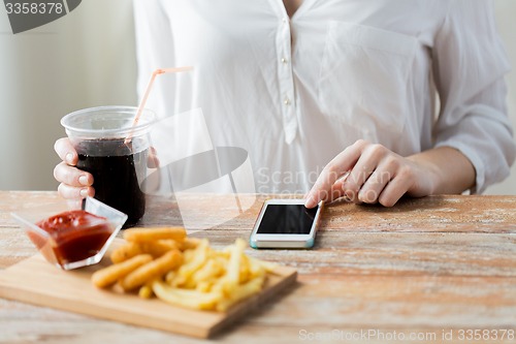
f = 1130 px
the plastic cup length estimate (centimeters):
11.9
the plastic cup at (114, 154) ↔ the pink drinking straw at (149, 91) distance (centimeters):
8.2
the plastic cup camera depth (centimeters):
111.4
